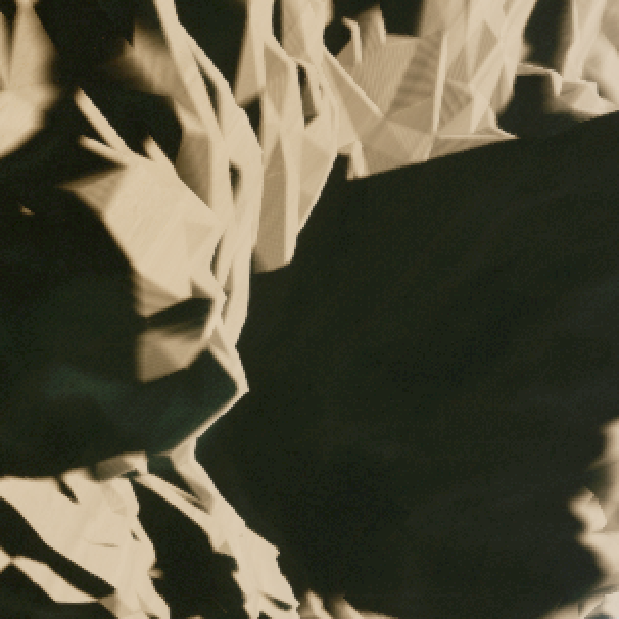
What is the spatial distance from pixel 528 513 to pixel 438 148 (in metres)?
13.2

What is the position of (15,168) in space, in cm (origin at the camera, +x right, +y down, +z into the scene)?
(-395, -187, 850)

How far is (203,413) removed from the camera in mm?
12634

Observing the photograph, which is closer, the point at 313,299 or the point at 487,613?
the point at 313,299

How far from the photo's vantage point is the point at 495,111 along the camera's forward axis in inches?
864

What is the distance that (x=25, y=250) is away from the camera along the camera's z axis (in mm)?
7902

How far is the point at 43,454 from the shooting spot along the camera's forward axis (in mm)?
11665

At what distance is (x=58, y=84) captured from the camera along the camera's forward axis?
8.72 m

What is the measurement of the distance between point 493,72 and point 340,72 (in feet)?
19.5

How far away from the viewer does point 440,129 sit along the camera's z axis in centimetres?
2041

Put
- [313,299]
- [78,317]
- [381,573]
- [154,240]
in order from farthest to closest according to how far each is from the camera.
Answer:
[381,573], [313,299], [78,317], [154,240]

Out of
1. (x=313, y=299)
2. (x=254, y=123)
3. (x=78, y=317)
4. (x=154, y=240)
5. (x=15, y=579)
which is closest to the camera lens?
(x=154, y=240)

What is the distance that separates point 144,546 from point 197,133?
902cm

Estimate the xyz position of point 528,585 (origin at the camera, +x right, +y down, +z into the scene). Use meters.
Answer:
(7.66, 9.97, 23.92)

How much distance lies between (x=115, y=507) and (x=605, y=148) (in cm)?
1805

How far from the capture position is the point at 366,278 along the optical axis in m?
21.1

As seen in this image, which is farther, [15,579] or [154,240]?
[15,579]

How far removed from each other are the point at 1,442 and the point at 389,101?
13.5m

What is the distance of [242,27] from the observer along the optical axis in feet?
43.0

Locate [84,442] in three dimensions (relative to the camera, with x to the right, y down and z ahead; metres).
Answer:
(-4.37, 2.59, 11.96)

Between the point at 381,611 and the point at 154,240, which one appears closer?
the point at 154,240

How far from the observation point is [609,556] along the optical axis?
80.7ft

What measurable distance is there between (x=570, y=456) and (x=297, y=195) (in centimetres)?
1464
